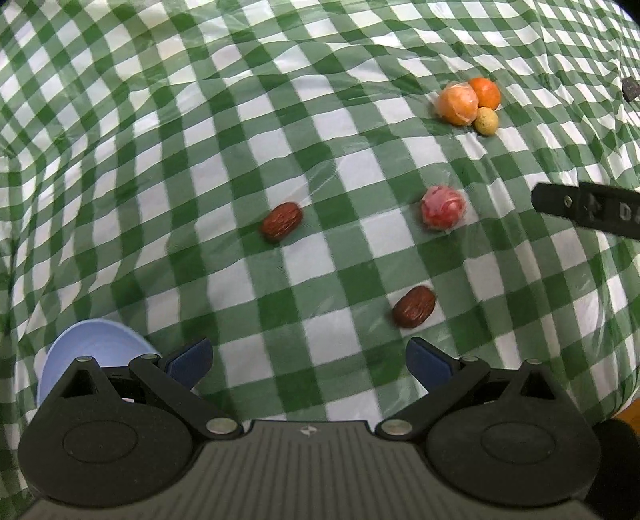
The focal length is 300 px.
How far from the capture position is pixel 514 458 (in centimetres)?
3.9

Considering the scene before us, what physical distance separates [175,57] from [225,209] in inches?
9.39

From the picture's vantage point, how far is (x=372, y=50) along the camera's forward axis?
0.258m

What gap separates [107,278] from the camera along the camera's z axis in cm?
22.9

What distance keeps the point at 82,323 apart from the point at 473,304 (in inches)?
12.02

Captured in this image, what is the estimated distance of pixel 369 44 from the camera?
0.866 ft

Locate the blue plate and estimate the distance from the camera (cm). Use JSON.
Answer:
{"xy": [88, 346], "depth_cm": 19.8}

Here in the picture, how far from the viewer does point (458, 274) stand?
19.2 centimetres

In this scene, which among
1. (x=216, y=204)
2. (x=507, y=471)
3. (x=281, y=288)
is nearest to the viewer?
(x=507, y=471)

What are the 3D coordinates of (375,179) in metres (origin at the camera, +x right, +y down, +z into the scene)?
(0.051, -0.068, 0.224)

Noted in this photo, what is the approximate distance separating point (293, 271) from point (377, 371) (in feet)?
0.296

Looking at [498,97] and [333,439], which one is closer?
[333,439]

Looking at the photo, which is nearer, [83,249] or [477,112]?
[477,112]

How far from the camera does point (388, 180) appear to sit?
222mm

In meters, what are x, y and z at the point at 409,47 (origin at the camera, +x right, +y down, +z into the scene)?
(0.113, -0.251, 0.260)

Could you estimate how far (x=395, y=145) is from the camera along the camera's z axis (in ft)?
0.752

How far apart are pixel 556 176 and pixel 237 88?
1.100 feet

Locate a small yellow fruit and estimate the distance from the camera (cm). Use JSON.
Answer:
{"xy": [486, 121], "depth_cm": 21.7}

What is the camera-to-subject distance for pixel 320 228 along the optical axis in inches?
8.60

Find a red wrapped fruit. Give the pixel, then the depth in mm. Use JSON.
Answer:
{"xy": [443, 207], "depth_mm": 191}
